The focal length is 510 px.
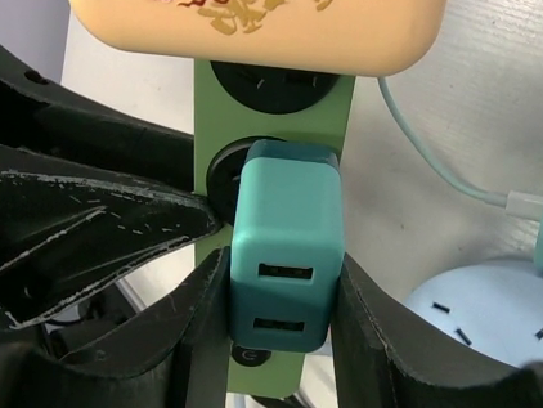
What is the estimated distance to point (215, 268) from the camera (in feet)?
0.42

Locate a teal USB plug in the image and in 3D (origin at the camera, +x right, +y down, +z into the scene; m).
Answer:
[279,259], at (0.002, 0.013, 0.119)

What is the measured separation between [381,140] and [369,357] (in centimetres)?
19.1

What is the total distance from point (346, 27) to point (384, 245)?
0.18 meters

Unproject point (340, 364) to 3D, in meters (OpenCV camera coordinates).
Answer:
(0.017, 0.040, 0.125)

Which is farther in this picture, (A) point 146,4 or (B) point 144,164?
(B) point 144,164

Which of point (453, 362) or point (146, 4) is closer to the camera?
point (453, 362)

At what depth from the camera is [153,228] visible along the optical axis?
0.544ft

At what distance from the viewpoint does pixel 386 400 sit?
2.65 inches

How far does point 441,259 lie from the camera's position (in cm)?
23.7

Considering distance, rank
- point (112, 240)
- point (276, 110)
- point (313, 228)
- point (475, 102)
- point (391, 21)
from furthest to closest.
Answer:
1. point (475, 102)
2. point (112, 240)
3. point (276, 110)
4. point (313, 228)
5. point (391, 21)

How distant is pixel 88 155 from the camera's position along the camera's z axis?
189 millimetres

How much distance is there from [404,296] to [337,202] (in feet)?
0.47

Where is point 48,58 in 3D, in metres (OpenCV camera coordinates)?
(-0.255, -0.166, 0.581)

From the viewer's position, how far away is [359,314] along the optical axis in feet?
0.32

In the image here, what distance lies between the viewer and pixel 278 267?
121 mm

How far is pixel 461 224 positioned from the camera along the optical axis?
0.23m

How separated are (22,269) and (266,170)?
0.10 metres
